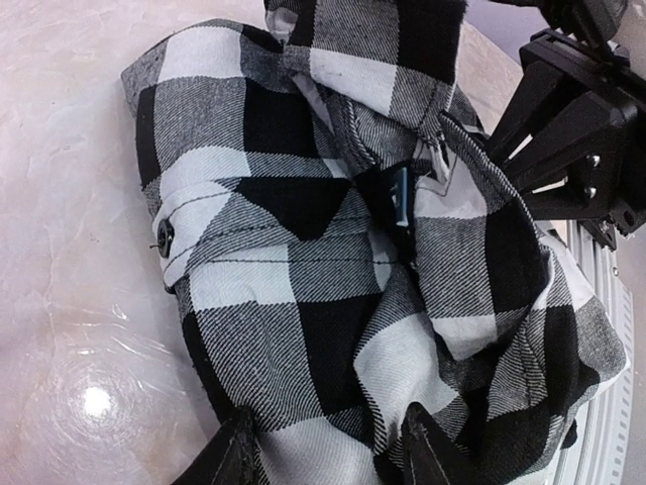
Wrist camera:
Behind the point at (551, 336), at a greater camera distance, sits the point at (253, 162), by 1.2 inches.
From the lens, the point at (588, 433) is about 7.2 inches away.
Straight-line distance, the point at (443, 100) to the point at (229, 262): 3.7 inches.
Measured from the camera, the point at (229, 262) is 4.3 inches away.
